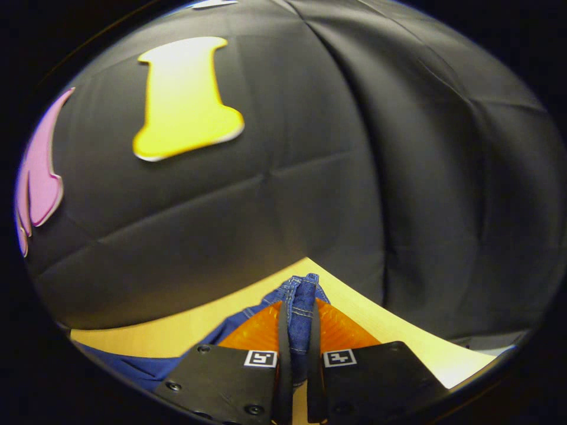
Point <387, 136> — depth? 0.285 meters
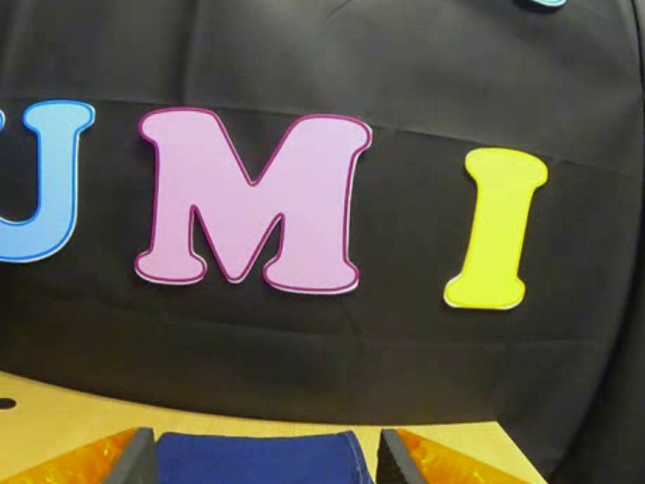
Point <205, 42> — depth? 0.664 meters
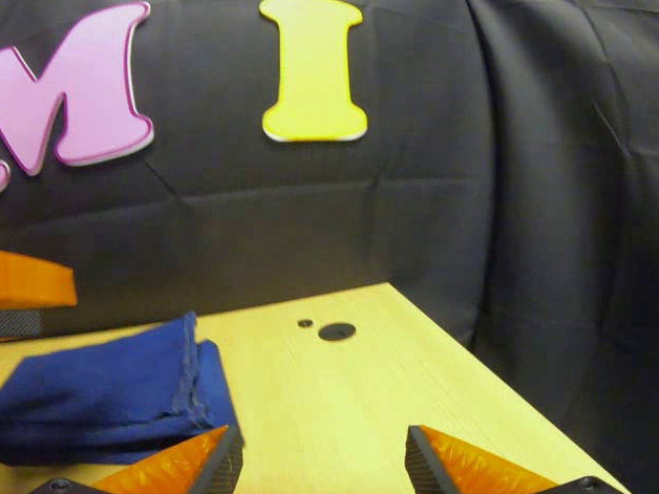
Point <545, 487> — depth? 0.064 meters
